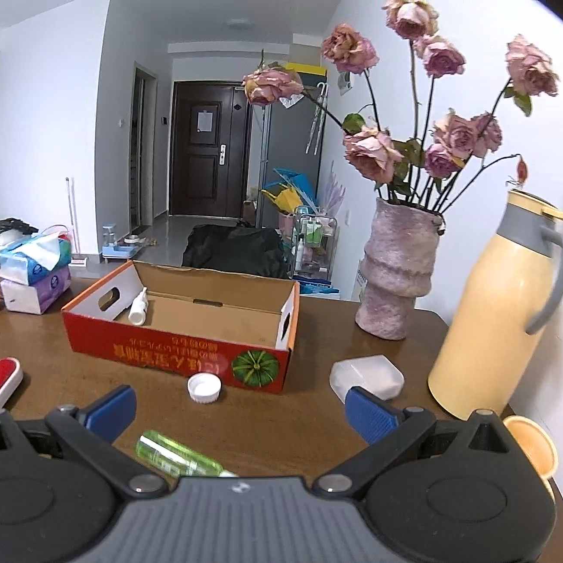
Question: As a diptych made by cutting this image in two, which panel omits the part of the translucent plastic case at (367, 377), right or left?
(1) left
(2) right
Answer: 1

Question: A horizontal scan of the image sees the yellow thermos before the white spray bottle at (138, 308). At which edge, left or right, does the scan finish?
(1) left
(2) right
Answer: 1

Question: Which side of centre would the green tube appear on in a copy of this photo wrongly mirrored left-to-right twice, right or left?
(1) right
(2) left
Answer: 2

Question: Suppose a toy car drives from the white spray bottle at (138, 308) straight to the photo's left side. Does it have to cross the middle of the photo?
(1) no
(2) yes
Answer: 1

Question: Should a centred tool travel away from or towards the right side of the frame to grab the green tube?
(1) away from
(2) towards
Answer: 1

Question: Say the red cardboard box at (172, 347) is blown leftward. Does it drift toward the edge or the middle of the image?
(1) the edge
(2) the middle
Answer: 1

